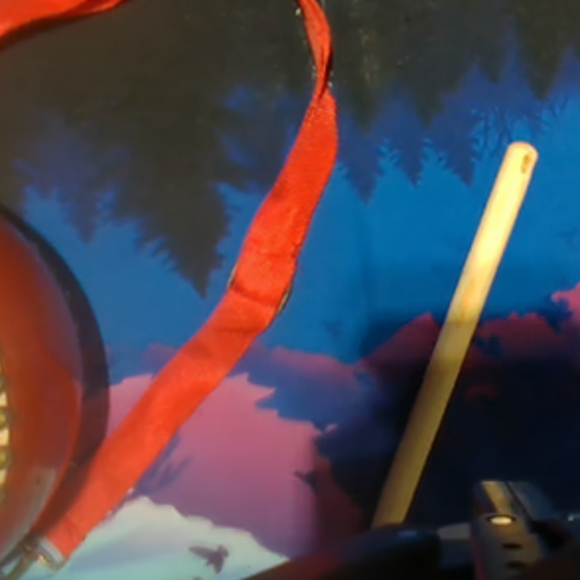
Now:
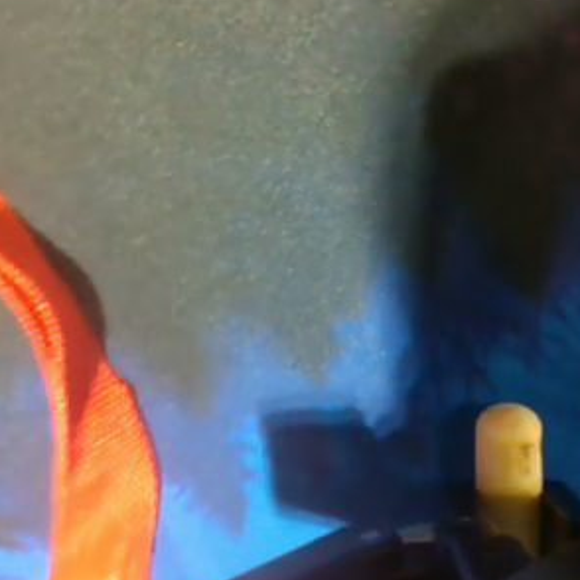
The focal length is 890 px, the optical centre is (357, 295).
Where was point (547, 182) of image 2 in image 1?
[557, 41]
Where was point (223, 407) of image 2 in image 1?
[375, 128]
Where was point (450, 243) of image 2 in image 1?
[506, 63]
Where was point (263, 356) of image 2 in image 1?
[402, 103]
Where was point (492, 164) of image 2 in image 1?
[533, 27]
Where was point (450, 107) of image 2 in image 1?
out of view
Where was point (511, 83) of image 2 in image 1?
out of view
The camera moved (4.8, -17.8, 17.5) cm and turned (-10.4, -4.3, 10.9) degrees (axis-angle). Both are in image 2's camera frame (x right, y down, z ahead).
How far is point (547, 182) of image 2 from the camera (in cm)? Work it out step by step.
Same point in image 1: (557, 41)
Lens distortion: small
Without the rotation = (557, 41) rotated by (10.4, 4.3, -10.9) degrees = (573, -196)
Parallax in y = -196 − 182 = -378 px
Pixels from centre = -196 − 295 = -491 px
Depth = (focal length × move down − pixels from centre × move ahead) / parallax = (890 × (-17.8) − (-491) × 17.5) / (-378) = (-15842 − (-8592.5)) / (-378) = -7249.5 / (-378) = 19.2 cm
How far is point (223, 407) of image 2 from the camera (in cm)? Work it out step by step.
Same point in image 1: (375, 128)
Lens distortion: small
Without the rotation = (375, 128) rotated by (10.4, 4.3, -10.9) degrees = (395, -54)
Parallax in y = -54 − 407 = -461 px
Pixels from centre = -54 − 295 = -349 px
Depth = (focal length × move down − pixels from centre × move ahead) / parallax = (890 × (-17.8) − (-349) × 17.5) / (-461) = (-15842 − (-6107.5)) / (-461) = -9734.5 / (-461) = 21.1 cm
